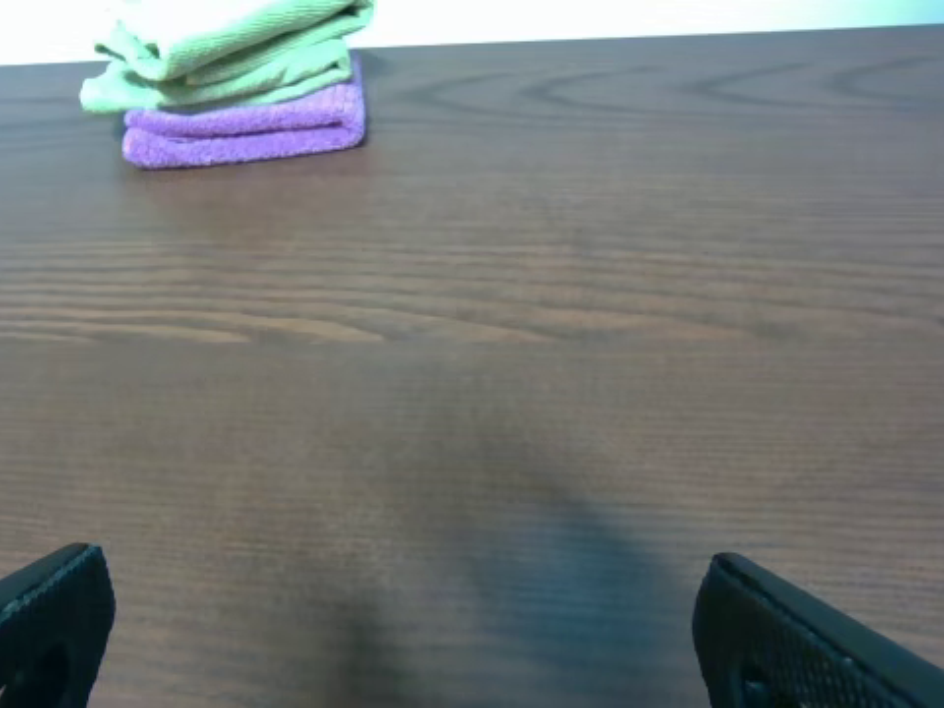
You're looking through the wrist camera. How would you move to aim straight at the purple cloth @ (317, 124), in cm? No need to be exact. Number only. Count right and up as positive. (-5, +3)
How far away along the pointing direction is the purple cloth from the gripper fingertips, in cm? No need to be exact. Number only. 36
